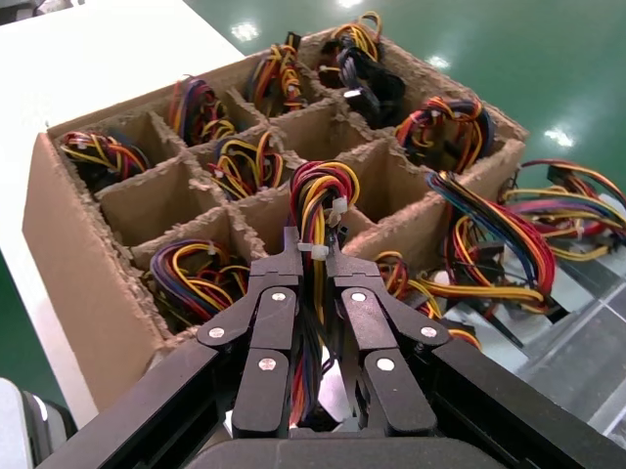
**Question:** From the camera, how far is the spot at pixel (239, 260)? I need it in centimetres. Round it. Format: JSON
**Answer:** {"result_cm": 37}

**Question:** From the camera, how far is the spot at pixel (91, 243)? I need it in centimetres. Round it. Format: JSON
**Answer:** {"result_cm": 31}

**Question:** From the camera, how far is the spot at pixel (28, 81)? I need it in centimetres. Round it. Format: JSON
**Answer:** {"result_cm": 84}

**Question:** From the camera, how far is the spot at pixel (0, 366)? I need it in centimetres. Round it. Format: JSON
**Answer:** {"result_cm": 119}

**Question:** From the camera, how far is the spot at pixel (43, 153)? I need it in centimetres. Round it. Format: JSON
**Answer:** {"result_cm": 36}

